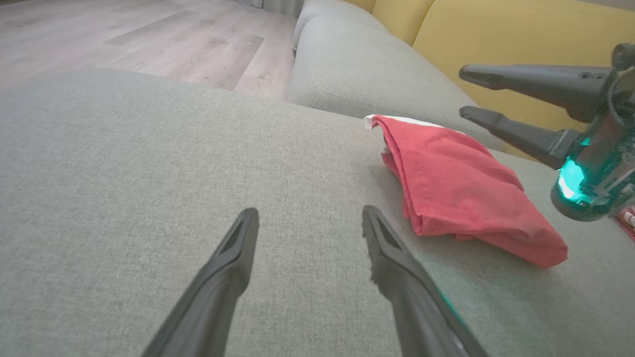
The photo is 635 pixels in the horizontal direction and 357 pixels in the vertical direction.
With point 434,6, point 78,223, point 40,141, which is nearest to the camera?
point 78,223

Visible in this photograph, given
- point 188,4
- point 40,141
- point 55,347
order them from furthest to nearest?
point 188,4 → point 40,141 → point 55,347

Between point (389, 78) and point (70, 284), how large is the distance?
2.455 ft

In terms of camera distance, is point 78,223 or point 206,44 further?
point 206,44

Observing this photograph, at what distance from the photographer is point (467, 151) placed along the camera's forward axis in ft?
0.884

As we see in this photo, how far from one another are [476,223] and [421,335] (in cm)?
19.3

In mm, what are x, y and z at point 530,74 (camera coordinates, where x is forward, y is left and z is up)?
(164, -129, 63)

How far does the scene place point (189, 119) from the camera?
12.08 inches

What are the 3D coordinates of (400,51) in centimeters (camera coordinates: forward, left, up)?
(110.2, -33.3, 51.1)

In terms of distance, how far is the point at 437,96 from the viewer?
74.3 centimetres

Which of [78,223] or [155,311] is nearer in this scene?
[155,311]

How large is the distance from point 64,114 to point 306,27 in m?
1.287

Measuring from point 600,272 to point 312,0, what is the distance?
7.910 ft

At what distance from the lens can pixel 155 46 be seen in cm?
147.9

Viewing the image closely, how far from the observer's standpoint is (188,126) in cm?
29.4

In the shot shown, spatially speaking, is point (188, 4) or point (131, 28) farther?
point (188, 4)

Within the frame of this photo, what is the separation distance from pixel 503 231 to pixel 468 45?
108.2 centimetres

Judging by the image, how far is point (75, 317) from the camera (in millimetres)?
136

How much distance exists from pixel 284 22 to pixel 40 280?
3.252m

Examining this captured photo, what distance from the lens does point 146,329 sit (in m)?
0.141

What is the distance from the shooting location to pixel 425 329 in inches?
2.35

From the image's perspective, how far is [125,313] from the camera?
14.3cm

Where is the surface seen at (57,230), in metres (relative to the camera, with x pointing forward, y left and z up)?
(0.168, 0.175, -0.035)
